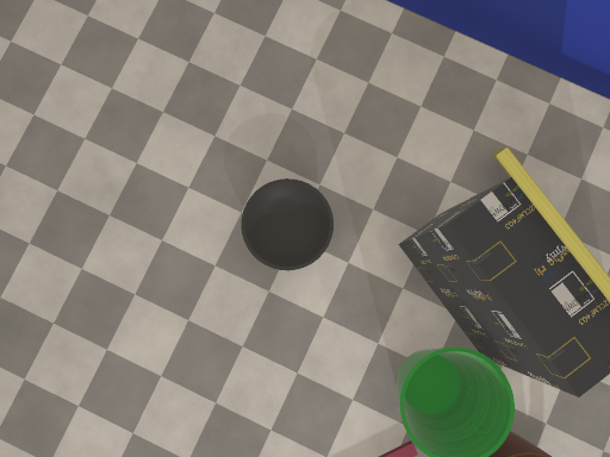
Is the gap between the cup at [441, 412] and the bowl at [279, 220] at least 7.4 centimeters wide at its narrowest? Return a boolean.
true
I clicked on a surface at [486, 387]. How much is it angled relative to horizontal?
81°
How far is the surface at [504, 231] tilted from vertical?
90°
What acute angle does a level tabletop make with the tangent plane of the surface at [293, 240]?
0°
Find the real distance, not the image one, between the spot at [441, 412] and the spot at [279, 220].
20.8 centimeters
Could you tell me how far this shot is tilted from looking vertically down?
6°
